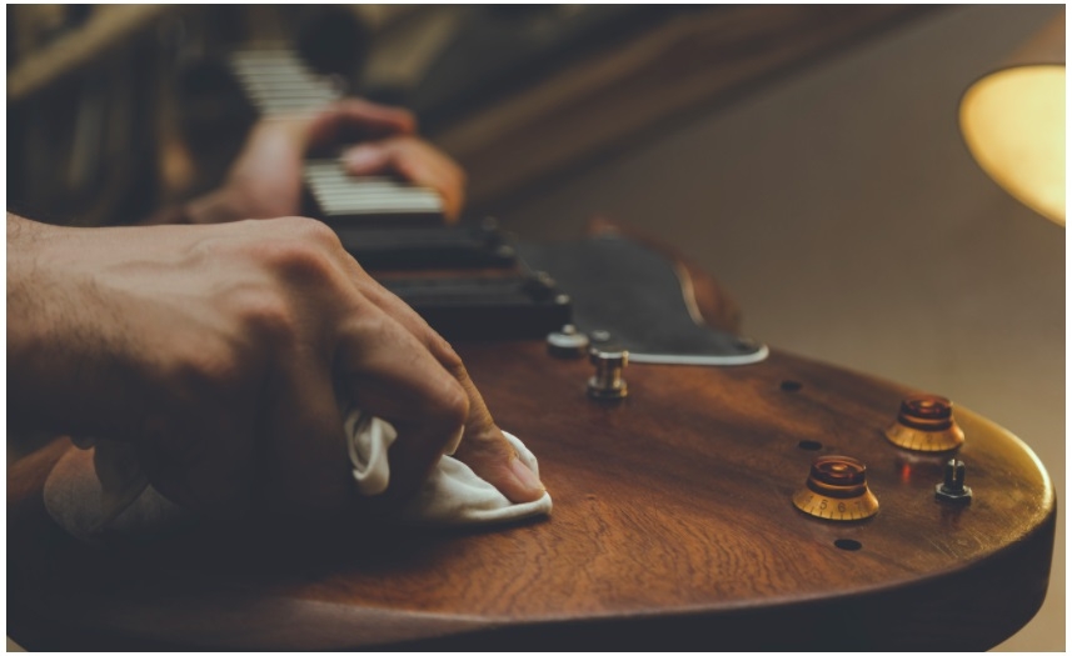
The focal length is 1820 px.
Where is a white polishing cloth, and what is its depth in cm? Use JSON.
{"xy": [368, 462], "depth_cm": 54.6}
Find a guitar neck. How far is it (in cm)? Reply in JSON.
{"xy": [329, 176], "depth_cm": 100.3}
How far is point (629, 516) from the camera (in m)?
0.58
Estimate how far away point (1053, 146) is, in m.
0.73
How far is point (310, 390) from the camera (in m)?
0.53
